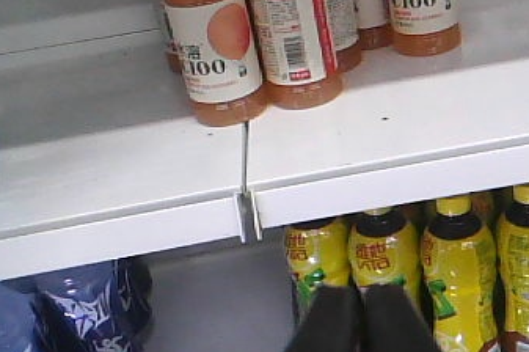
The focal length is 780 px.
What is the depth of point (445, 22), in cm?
70.5
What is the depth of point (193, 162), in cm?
59.6
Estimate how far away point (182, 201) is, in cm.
55.1
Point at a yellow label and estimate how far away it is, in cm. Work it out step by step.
Pixel: (460, 267)
Opposite edges: (433, 295), (492, 292)
Size in the image = √((492 − 433)² + (295 − 292)²) = 59 px
Physical size ≈ 5.4 cm
Depth = focal length × physical size / size in the image = 780 × 5.4 / 59 = 71.4 cm
